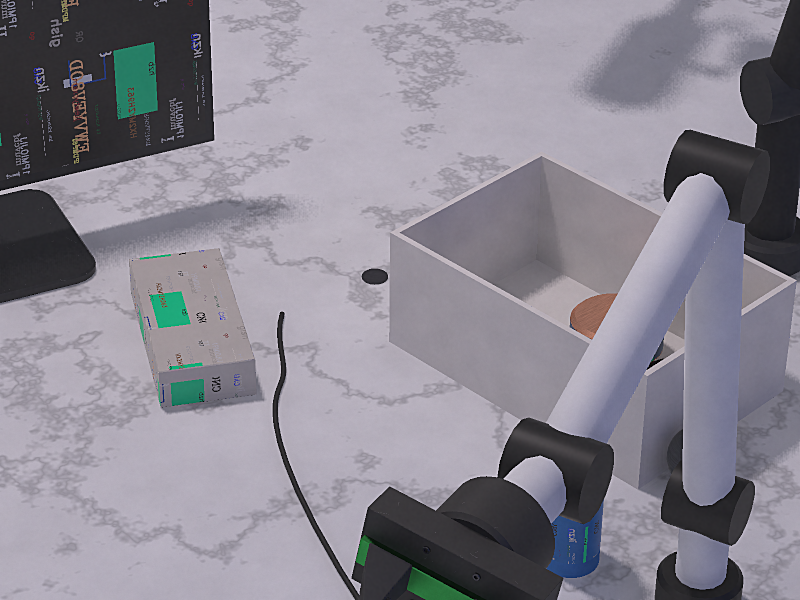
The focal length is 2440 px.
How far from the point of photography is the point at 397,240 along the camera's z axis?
7.125 feet

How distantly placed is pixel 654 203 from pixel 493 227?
23.7 cm

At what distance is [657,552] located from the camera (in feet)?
6.573

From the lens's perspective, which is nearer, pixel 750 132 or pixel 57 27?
pixel 57 27

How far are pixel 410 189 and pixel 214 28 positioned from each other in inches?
15.76

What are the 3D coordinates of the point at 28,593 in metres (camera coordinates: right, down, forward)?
(-0.298, 0.235, 1.955)

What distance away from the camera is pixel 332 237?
238.6cm

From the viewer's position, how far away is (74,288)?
2309 millimetres

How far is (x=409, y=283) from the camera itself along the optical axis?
218.5 cm

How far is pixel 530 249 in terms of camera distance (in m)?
2.337

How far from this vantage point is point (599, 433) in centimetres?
153.5

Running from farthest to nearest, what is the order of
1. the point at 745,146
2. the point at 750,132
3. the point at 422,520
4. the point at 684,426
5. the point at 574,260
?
the point at 750,132 → the point at 574,260 → the point at 684,426 → the point at 745,146 → the point at 422,520

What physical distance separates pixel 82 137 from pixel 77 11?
134mm

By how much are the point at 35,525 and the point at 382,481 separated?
0.294 meters

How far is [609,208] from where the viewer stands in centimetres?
224.6

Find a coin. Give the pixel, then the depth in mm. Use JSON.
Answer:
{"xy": [374, 276], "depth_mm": 2327}

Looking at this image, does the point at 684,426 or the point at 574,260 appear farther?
the point at 574,260

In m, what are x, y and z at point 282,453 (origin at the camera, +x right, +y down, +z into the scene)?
(-0.101, 0.132, 2.099)
